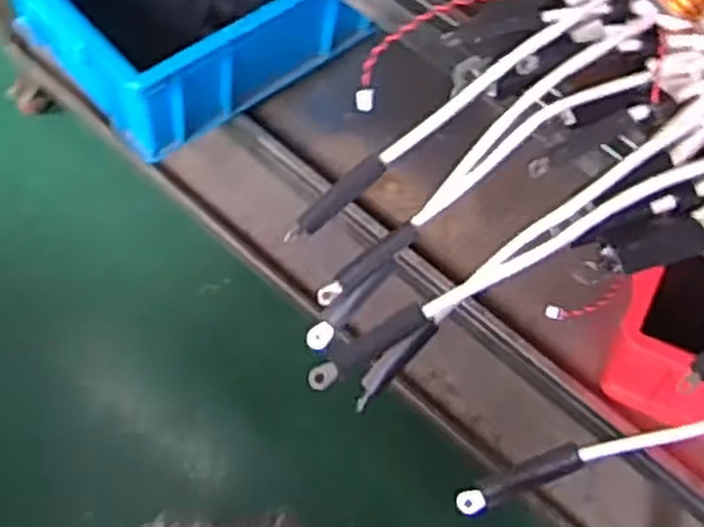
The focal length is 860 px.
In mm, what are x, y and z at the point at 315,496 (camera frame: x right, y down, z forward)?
(-56, 366, 1359)

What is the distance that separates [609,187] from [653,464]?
0.458 m

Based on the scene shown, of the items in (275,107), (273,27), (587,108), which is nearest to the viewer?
(587,108)

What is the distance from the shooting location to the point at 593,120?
56.1 centimetres

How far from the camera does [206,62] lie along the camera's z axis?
0.923 meters

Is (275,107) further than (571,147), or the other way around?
(275,107)

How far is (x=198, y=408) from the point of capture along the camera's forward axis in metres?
1.450

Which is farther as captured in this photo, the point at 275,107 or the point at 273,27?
the point at 275,107

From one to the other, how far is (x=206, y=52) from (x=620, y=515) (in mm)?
852

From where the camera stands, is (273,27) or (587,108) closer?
(587,108)

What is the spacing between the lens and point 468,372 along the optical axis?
52.06 inches

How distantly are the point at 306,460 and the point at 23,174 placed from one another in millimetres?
808

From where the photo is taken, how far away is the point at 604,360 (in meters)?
0.929

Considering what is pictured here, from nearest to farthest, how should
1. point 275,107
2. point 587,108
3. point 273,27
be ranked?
point 587,108 → point 273,27 → point 275,107

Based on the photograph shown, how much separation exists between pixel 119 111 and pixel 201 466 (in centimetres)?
66.6

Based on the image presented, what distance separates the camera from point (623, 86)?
551mm

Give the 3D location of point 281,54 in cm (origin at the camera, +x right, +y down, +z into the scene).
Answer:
(-8.3, -24.7, 101.0)

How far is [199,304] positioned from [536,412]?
61.3cm

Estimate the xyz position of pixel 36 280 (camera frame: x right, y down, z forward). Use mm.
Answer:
(-574, 31, 1575)

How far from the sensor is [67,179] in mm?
1672

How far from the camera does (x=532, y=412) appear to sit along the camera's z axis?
128.1 centimetres

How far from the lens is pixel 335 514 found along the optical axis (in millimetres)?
1357

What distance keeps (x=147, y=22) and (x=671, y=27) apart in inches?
26.12
